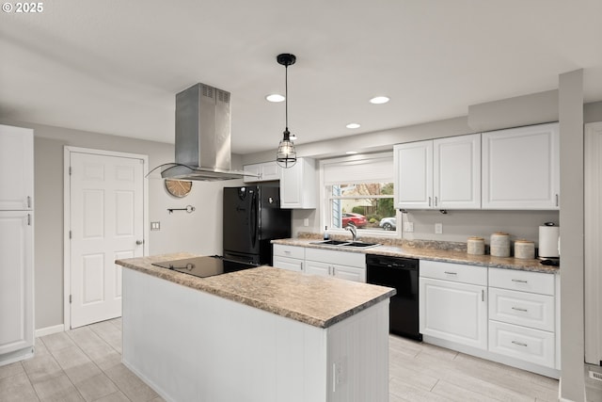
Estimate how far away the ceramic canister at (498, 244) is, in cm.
311.9
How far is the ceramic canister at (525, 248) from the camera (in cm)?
297.5
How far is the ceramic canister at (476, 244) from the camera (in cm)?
329.7
